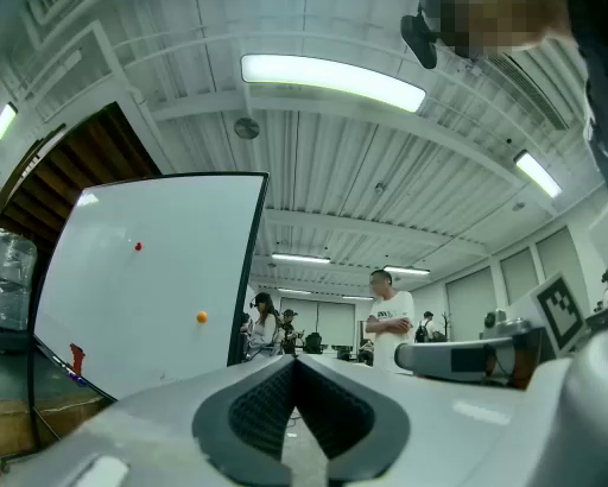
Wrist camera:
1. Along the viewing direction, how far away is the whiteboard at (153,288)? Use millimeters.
about 427mm
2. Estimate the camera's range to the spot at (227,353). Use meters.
about 0.373m
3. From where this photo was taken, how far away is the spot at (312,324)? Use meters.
about 3.758m
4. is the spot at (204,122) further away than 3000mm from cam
no
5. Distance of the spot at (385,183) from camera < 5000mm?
yes
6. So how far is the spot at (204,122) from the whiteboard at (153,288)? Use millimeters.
about 1890mm
